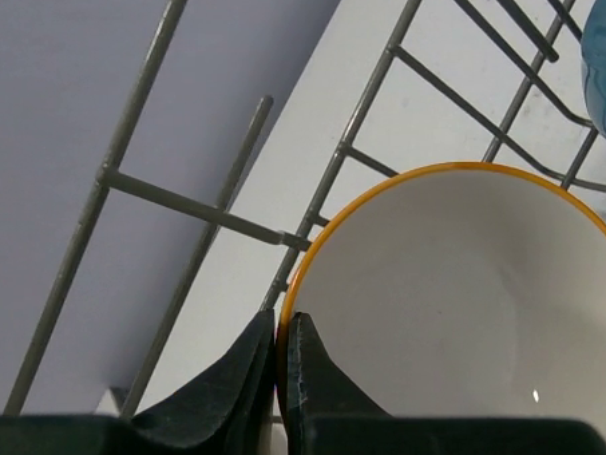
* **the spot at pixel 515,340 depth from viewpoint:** 169 mm
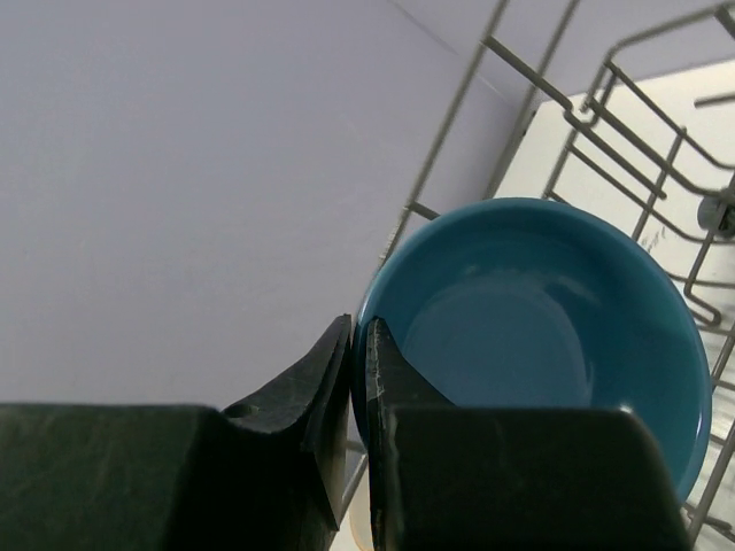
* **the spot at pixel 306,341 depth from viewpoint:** 602 mm
